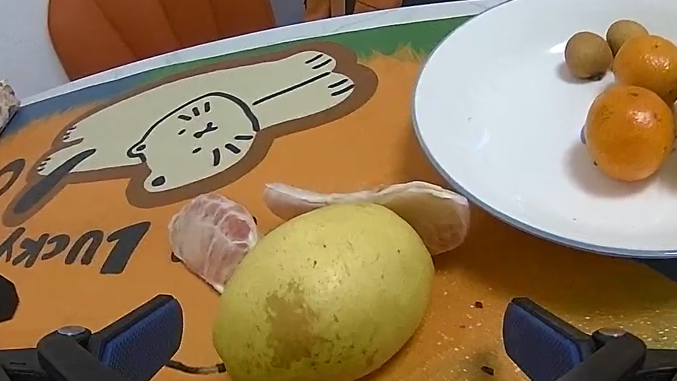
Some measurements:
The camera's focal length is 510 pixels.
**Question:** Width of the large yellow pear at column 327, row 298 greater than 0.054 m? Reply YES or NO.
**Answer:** YES

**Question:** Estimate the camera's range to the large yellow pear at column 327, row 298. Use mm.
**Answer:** 153 mm

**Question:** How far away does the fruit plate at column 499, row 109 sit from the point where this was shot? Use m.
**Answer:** 0.253 m

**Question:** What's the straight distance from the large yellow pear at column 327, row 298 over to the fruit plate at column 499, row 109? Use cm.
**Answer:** 15.2 cm

